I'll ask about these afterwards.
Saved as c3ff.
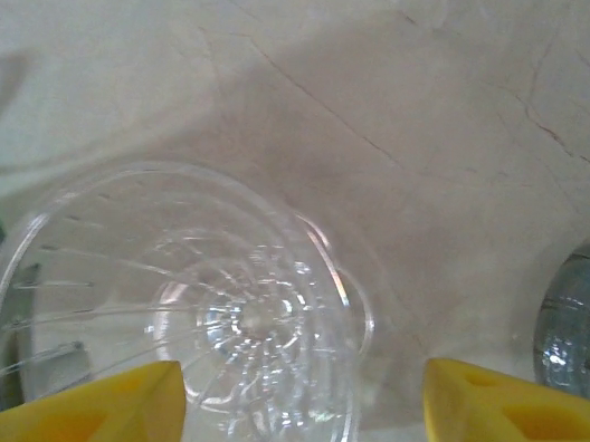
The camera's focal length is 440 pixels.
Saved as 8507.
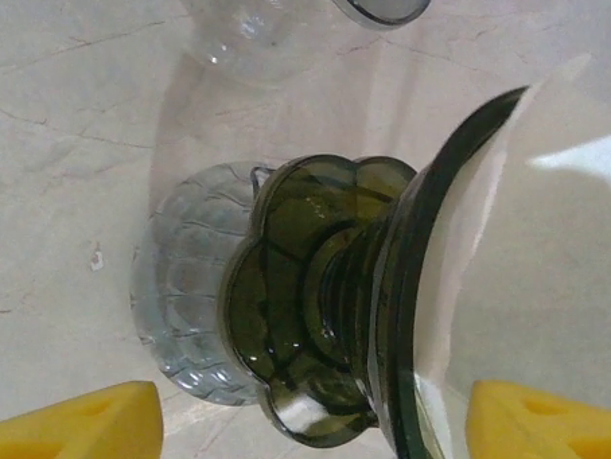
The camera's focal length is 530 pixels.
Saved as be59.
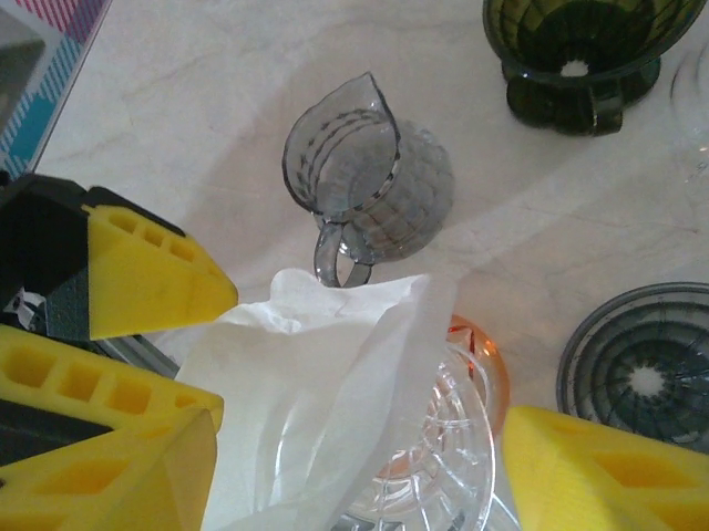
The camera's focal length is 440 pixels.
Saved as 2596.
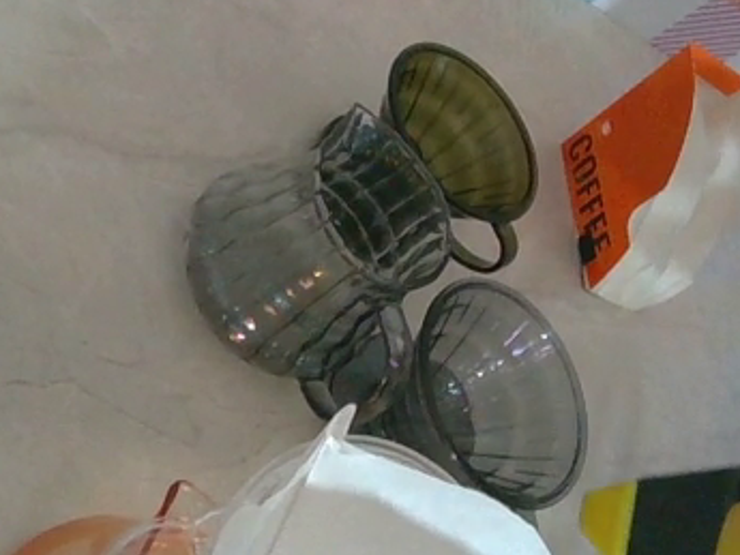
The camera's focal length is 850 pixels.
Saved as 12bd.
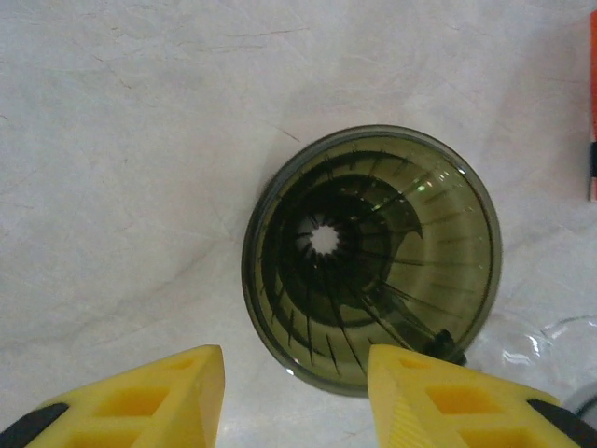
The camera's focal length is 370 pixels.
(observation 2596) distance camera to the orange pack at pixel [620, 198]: 59.0 cm
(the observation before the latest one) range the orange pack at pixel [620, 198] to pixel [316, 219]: 31.6 cm
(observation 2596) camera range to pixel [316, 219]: 34.1 cm
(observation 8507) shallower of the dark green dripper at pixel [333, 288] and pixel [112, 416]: Pixel [112, 416]
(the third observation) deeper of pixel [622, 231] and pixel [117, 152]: Pixel [117, 152]
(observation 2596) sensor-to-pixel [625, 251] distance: 57.9 cm
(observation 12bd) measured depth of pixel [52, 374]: 19.9 cm
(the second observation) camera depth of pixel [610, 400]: 11.6 cm
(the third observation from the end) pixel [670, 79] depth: 27.7 cm
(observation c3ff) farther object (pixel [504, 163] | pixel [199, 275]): Pixel [199, 275]
